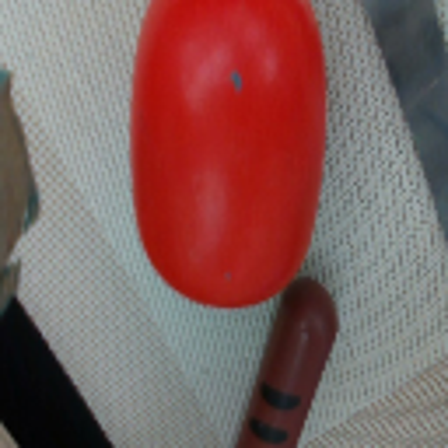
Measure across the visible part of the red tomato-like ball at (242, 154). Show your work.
True size ≈ 4.3 cm
Opposite edges: (134, 154), (323, 154)
Size in pixels = 323 - 134 = 189 px
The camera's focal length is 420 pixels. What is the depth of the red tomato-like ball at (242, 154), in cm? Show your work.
Depth = focal length × true size / size in pixels = 420 × 4.3 / 189 = 9.6 cm
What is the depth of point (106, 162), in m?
0.135
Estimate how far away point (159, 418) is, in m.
0.159
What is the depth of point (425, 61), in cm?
11.4
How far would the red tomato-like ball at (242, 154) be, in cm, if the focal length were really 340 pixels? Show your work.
Depth = focal length × true size / size in pixels = 340 × 4.3 / 189 = 7.7 cm
